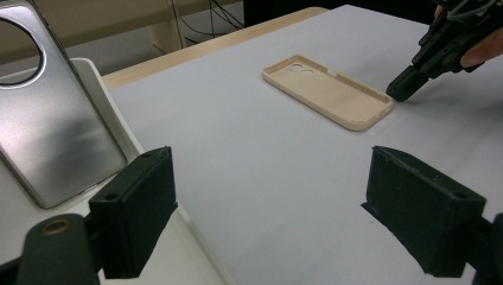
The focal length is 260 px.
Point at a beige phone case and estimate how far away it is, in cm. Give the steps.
Pixel: (329, 92)
Endpoints: (268, 67), (381, 118)
Size in pixels = sqrt((381 - 268)**2 + (118 - 67)**2) = 124 px
Real size ~ 17.3 cm
Distance from the camera = focal length * real size / size in pixels = 260 * 17.3 / 124 = 36.3 cm
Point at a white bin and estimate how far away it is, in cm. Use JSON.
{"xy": [100, 83], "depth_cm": 19.8}
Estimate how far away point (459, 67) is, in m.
0.266
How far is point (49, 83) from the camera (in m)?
0.220
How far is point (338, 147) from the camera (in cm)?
27.4
